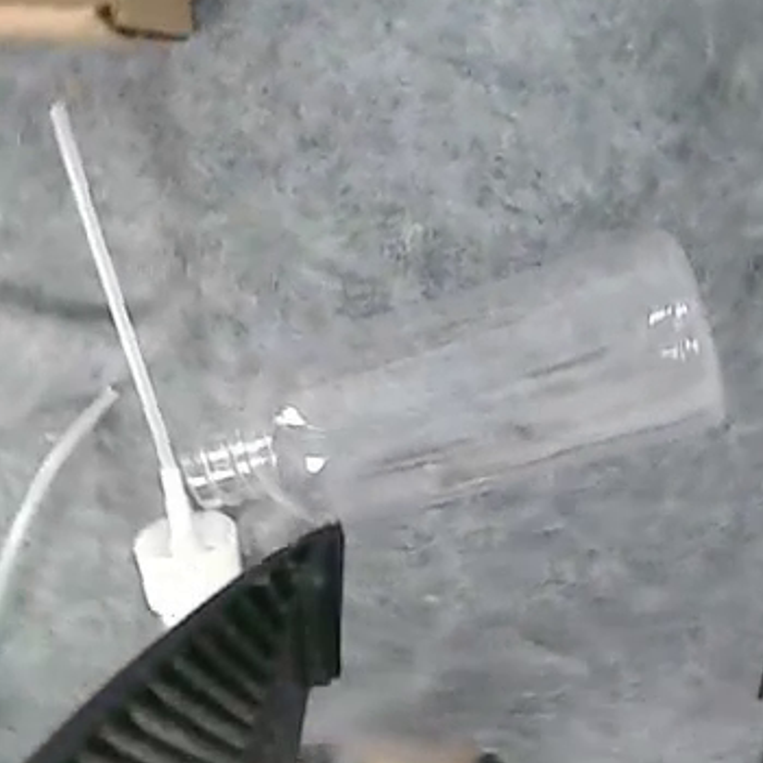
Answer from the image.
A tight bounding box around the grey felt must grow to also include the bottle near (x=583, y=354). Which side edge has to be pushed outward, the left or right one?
Right.
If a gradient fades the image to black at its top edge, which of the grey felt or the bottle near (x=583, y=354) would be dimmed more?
The grey felt.
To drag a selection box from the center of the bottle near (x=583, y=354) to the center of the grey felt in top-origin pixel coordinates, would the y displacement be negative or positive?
Negative.
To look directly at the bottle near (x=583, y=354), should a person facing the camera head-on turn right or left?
Left.
